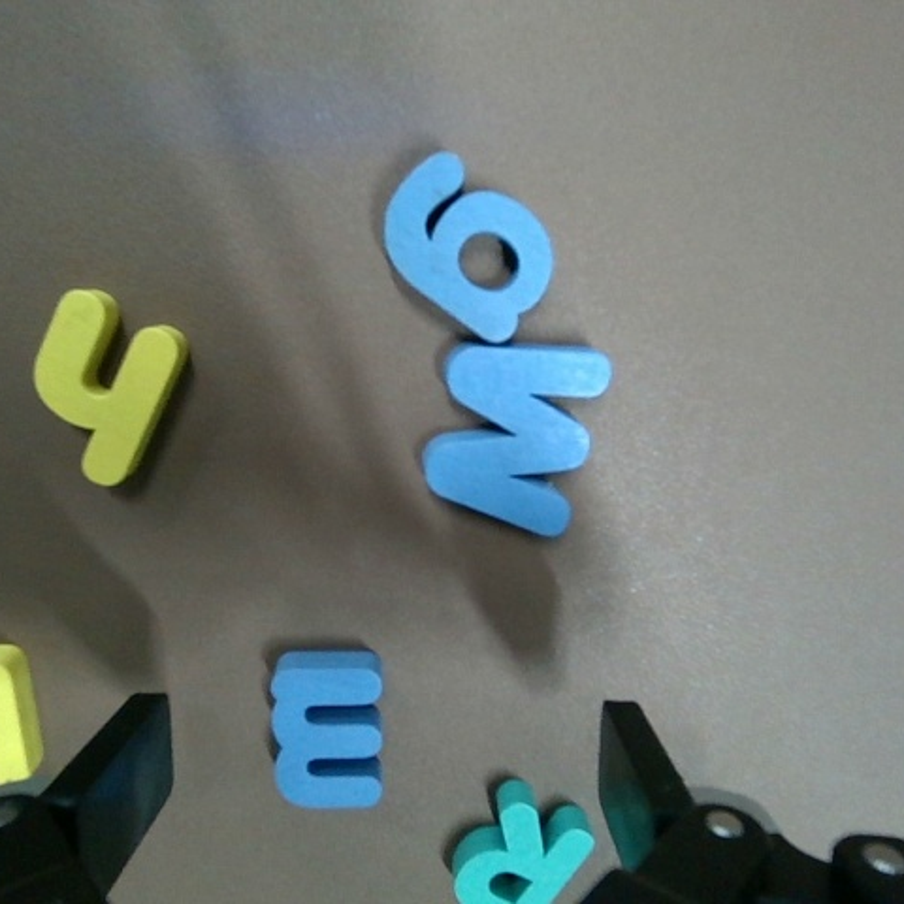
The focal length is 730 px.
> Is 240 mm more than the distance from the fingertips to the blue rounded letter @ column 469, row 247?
Yep.
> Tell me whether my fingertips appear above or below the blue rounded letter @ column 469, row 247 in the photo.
Below.
